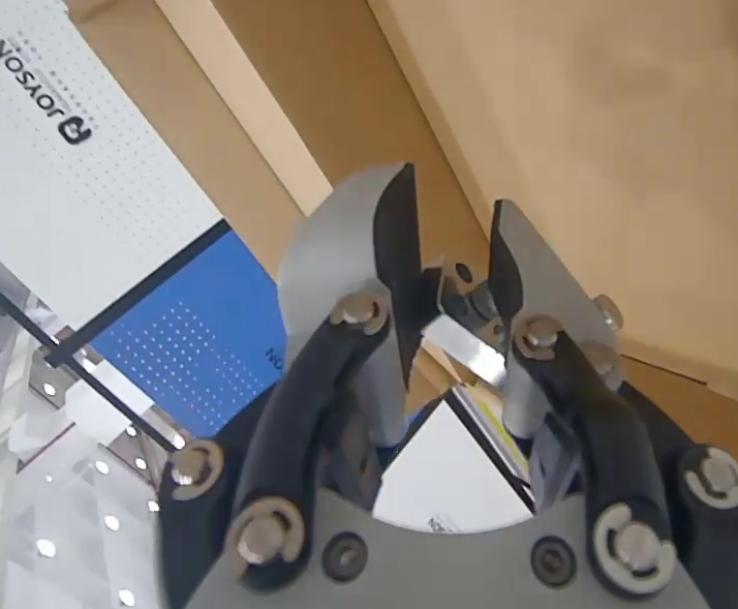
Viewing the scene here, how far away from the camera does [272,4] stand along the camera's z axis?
0.691 ft

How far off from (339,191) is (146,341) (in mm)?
1701

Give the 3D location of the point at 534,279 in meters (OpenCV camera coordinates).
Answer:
(0.036, -0.005, 0.105)

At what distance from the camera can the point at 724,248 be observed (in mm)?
171

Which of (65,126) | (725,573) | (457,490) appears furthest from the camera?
(457,490)

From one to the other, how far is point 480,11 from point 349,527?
0.596ft

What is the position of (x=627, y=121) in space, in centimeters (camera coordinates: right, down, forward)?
(9.3, -6.5, 16.2)

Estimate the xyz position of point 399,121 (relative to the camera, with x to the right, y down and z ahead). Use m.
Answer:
(0.016, -0.098, 0.257)

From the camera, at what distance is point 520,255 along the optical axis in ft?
0.364

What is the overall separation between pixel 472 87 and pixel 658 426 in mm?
173

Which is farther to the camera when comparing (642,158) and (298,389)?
(642,158)

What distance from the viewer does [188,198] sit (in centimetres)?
167.4

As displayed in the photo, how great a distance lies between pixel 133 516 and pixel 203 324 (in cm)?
369.5

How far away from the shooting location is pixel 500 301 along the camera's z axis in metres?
0.114

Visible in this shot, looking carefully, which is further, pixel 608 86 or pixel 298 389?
pixel 608 86

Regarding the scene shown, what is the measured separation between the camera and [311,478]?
0.250 ft

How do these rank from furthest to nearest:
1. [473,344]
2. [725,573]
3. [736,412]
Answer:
[736,412] > [473,344] > [725,573]

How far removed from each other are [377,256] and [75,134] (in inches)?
66.94

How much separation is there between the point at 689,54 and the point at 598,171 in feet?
0.215

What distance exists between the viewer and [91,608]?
3.844m

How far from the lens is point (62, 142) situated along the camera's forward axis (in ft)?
4.826

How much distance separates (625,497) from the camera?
6.6 centimetres

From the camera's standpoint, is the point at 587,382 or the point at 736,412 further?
the point at 736,412
